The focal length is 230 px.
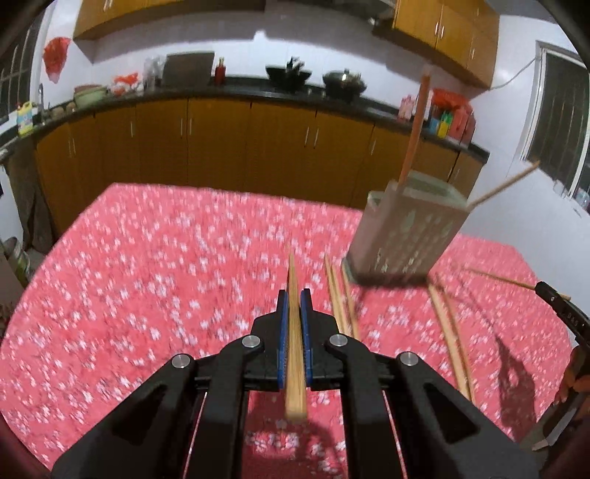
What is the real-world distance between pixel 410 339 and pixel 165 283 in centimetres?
29.5

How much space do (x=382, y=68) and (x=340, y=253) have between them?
1.920 m

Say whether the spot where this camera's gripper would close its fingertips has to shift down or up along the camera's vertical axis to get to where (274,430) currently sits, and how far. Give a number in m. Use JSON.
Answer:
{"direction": "down", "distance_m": 0.123}

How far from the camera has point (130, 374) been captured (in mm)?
140

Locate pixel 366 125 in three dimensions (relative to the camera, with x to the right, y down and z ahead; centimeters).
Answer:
(44.5, -70.1, 122.7)

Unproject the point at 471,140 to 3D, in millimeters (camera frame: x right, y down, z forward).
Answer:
(1655, -921, 1495)

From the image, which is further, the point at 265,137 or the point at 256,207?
the point at 265,137

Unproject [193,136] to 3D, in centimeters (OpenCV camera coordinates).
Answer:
(-60.3, -61.3, 116.8)

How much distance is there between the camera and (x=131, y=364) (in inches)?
5.79

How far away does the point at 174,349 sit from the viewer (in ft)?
0.577

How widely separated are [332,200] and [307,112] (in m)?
0.637

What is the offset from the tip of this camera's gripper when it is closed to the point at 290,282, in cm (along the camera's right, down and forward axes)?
(-0.2, -0.9, 0.6)

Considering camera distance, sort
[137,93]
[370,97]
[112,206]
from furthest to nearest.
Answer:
[370,97] → [137,93] → [112,206]

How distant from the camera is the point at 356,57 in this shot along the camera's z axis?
1343 mm

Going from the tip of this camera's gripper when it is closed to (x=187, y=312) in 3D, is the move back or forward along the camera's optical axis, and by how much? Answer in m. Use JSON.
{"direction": "forward", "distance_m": 0.080}

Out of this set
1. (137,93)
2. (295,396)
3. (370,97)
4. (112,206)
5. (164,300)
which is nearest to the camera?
(295,396)

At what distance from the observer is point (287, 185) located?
1452 millimetres

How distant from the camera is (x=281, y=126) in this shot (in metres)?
1.205

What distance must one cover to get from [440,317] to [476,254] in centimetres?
29.8

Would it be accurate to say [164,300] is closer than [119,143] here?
Yes

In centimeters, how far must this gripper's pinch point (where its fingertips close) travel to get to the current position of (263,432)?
12.5

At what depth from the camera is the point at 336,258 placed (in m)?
0.320

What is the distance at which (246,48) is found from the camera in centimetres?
124.6

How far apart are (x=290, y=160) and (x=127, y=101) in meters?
1.150

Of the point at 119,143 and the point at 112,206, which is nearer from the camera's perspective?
the point at 112,206

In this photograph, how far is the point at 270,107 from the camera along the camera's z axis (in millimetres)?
1123

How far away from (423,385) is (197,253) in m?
0.282
